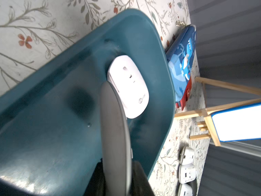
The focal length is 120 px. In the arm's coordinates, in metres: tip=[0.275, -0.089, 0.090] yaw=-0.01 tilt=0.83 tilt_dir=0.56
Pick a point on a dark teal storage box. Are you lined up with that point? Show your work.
Dark teal storage box: pixel (41, 133)
Spot straight below the gripper: (78, 142)
Gap right in the image ≈ -0.040 m
Gap up in the image ≈ 0.020 m
Image right, in the arm's axes = (cos(yaw), sin(yaw)) = (cos(-0.01), sin(-0.01)) = (1.000, -0.010)
Image up, in the arm's axes = (-sin(yaw), cos(yaw)) = (0.010, 1.000)
Move = gap right × image right + gap up × image up = -0.040 × (1.000, -0.010) + 0.020 × (0.010, 1.000) = (-0.040, 0.020) m
Goal = tip + move = (0.275, -0.089) + (-0.040, 0.020) = (0.235, -0.069) m
Distance to move = √((-0.040)² + 0.020²) = 0.045 m
Lined up (within 0.02 m)? 0.045 ≥ 0.02, so no
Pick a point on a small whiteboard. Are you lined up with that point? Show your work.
Small whiteboard: pixel (246, 123)
Spot straight below the gripper: (78, 142)
Gap right in the image ≈ 0.390 m
Gap up in the image ≈ -0.015 m (measured parallel to the ground, though from here the point appears above the landing spot)
Image right, in the arm's axes = (cos(yaw), sin(yaw)) = (cos(-0.01), sin(-0.01)) = (1.000, -0.010)
Image up, in the arm's axes = (-sin(yaw), cos(yaw)) = (0.010, 1.000)
Move = gap right × image right + gap up × image up = 0.390 × (1.000, -0.010) + (-0.015) × (0.010, 1.000) = (0.390, -0.019) m
Goal = tip + move = (0.275, -0.089) + (0.390, -0.019) = (0.665, -0.108) m
Distance to move = √(0.390² + (-0.019)²) = 0.390 m
Lined up (within 0.02 m)? 0.390 ≥ 0.02, so no
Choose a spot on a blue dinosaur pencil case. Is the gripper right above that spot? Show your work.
Blue dinosaur pencil case: pixel (181, 58)
Spot straight below the gripper: (78, 142)
Gap right in the image ≈ 0.239 m
Gap up in the image ≈ 0.135 m
Image right, in the arm's axes = (cos(yaw), sin(yaw)) = (cos(-0.01), sin(-0.01)) = (1.000, -0.010)
Image up, in the arm's axes = (-sin(yaw), cos(yaw)) = (0.010, 1.000)
Move = gap right × image right + gap up × image up = 0.239 × (1.000, -0.010) + 0.135 × (0.010, 1.000) = (0.240, 0.133) m
Goal = tip + move = (0.275, -0.089) + (0.240, 0.133) = (0.515, 0.044) m
Distance to move = √(0.240² + 0.133²) = 0.274 m
Lined up (within 0.02 m)? 0.274 ≥ 0.02, so no
